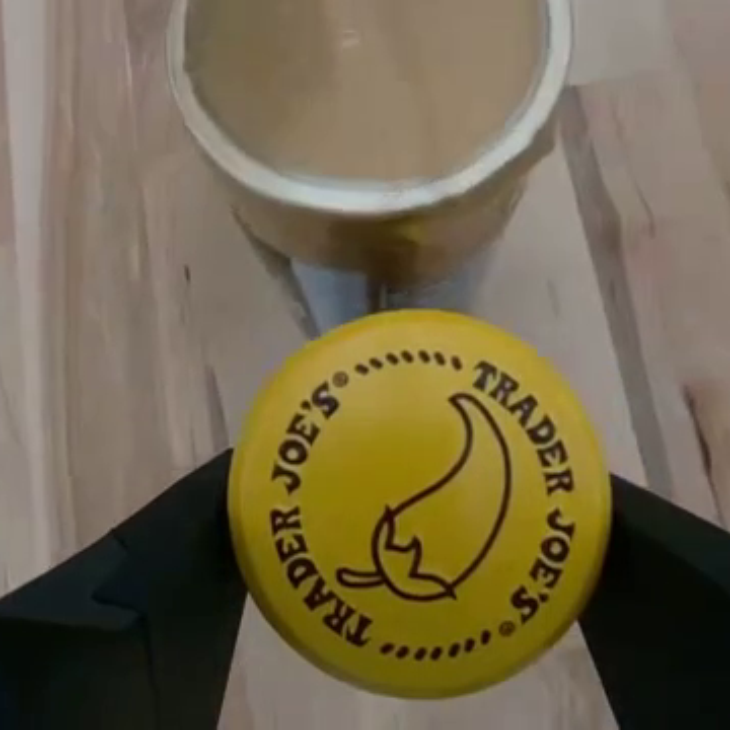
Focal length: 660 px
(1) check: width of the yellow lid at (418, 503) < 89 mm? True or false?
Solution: True.
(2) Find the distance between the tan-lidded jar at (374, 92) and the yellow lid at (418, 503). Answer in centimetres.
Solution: 5.8 cm.
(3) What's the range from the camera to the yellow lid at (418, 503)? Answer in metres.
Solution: 0.079 m.
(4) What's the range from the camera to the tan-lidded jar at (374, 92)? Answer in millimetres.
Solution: 94 mm.
